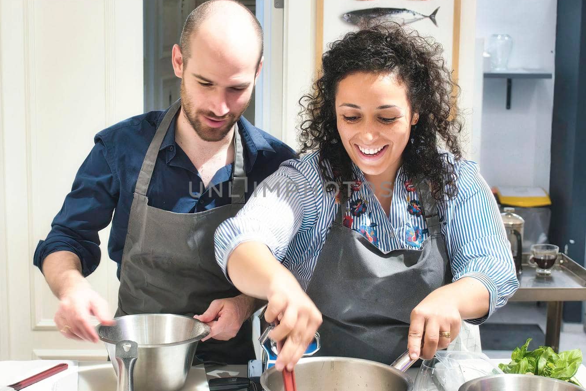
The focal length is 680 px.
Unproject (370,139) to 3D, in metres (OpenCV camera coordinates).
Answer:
(0.16, -0.12, 1.43)

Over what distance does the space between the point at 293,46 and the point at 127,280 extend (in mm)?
1426

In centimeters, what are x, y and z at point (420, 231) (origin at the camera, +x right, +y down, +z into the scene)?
(29, 8, 153)

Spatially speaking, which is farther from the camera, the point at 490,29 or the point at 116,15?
the point at 490,29

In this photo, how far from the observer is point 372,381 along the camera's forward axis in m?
1.18

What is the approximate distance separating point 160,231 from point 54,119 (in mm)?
1308

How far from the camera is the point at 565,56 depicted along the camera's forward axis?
4085 mm

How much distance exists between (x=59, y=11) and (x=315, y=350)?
1.93 m

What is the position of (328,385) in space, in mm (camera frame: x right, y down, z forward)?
(63, 337, 1212)

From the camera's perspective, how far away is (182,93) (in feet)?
5.45

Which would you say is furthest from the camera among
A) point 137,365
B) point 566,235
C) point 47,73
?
point 566,235

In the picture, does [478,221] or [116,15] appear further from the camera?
[116,15]

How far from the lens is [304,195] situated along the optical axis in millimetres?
1516

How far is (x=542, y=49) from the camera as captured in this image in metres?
4.23

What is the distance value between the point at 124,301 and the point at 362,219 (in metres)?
0.63

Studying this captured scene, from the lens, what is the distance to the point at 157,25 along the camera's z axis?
3252 mm

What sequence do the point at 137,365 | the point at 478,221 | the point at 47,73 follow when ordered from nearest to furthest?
the point at 137,365
the point at 478,221
the point at 47,73

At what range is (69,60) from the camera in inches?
105

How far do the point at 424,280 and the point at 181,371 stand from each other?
54 centimetres

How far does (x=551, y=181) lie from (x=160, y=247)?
3336mm

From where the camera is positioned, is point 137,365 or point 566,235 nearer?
point 137,365

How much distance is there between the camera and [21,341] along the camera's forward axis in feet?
9.19

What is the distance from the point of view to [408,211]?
1.54m
